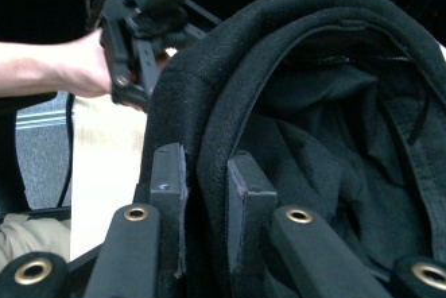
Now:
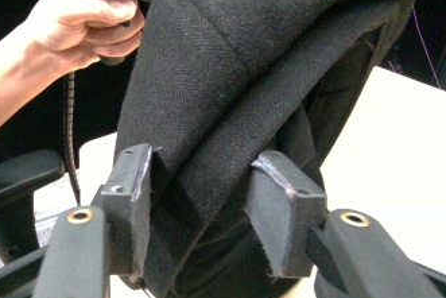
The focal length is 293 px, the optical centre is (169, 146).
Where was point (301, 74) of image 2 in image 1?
moved
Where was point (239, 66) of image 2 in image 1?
moved
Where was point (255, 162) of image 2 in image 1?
moved
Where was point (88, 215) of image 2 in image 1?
on the gripper
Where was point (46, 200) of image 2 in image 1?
hidden
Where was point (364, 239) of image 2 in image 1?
on the gripper
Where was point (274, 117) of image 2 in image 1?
moved
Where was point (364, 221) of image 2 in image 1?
on the gripper
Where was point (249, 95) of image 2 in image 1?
moved
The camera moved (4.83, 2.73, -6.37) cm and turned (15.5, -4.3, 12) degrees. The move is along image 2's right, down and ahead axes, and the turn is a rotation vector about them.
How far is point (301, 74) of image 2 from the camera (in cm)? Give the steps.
In image 1: it moved, so can't triangulate
Estimated depth ~ 8.9 cm
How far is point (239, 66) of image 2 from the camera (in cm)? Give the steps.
In image 1: it moved, so can't triangulate
Estimated depth ~ 8.6 cm
